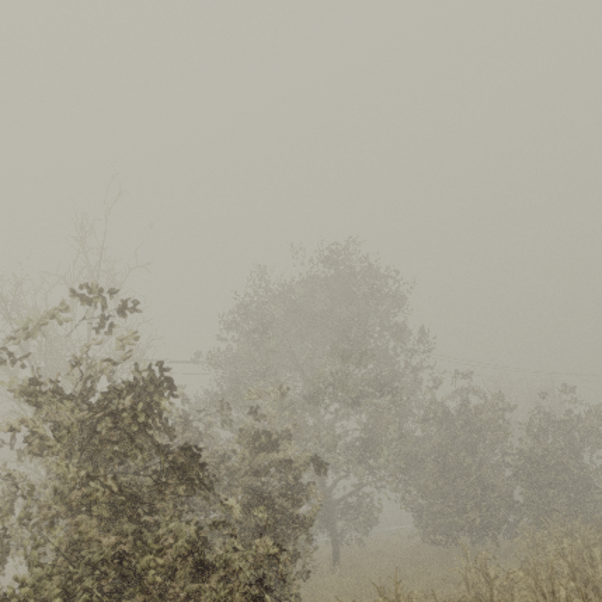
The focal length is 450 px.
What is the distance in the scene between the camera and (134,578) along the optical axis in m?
5.73

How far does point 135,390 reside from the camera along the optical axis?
21.3 feet

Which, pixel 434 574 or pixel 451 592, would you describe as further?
pixel 434 574

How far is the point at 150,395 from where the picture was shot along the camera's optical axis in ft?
23.2

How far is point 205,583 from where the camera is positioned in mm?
6183

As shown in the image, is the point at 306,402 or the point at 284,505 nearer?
the point at 284,505

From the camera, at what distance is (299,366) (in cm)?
1977

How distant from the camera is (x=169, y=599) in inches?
232

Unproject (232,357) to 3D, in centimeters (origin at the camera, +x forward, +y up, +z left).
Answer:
(2156, -282, 342)

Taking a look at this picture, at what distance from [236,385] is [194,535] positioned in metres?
12.7

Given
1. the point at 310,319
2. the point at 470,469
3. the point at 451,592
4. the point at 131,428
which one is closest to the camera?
the point at 131,428

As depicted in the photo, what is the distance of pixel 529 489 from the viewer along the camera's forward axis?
1929cm

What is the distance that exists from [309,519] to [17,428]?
21.6 feet

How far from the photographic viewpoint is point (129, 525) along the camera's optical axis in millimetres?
6368

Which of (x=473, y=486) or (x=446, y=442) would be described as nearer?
(x=473, y=486)

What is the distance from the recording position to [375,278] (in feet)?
71.7

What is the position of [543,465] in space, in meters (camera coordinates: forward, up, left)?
(19.58, -6.91, -9.97)

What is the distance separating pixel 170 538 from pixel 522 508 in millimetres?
17597

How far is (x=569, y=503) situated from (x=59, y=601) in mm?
19512

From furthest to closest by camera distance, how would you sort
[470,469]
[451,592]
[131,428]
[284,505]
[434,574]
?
[470,469], [434,574], [451,592], [284,505], [131,428]

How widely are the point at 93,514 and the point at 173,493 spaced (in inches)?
49.5

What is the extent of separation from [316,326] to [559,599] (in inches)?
586
